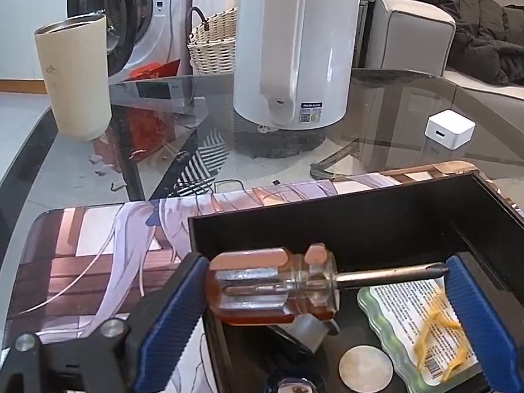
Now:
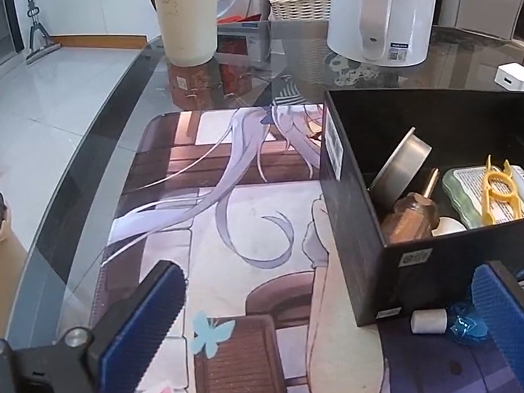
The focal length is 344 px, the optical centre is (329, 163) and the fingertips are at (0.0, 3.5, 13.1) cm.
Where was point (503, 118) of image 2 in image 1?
[430, 205]
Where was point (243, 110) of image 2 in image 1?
[128, 206]
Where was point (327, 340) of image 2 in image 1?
out of view
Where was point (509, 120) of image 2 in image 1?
[440, 205]
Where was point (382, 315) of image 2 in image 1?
out of view
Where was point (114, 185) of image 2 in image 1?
[3, 303]
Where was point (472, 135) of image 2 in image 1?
[391, 234]
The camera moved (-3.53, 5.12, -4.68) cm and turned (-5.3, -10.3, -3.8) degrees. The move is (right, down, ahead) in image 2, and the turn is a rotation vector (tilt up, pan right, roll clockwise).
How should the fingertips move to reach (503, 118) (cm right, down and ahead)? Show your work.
Same point in image 1: (430, 205)
Lens distortion: too large to triangulate
Depth by eye ≈ 24.4 cm
Right of the camera ≈ 13.6 cm
Down from the camera ≈ -3.6 cm
Offset = (right, down, depth) − fingertips = (13.6, -3.6, 24.4) − (0.0, 3.5, 13.1) = (13.6, -7.1, 11.3) cm
Between the fingers? no
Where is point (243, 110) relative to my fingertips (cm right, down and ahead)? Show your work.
Same point in image 1: (128, 206)
Lens distortion: too large to triangulate
Depth by eye ≈ 31.4 cm
Right of the camera ≈ -8.2 cm
Down from the camera ≈ -5.0 cm
Offset = (right, down, depth) − fingertips = (-8.2, -5.0, 31.4) − (0.0, 3.5, 13.1) = (-8.2, -8.5, 18.3) cm
Between the fingers? no
